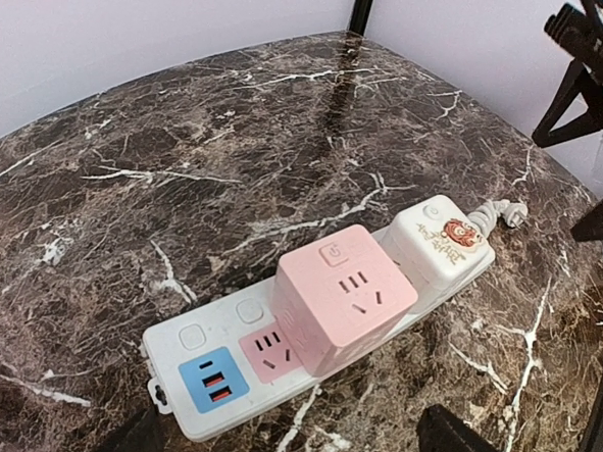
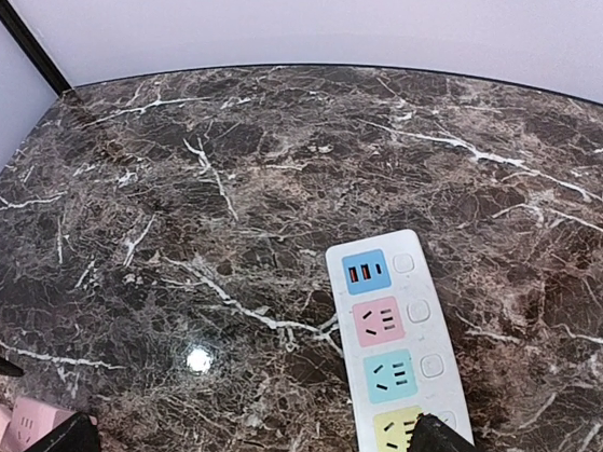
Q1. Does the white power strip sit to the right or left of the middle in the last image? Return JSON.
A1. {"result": "right"}

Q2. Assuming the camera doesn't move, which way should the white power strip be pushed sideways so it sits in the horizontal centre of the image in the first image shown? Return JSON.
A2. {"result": "right"}

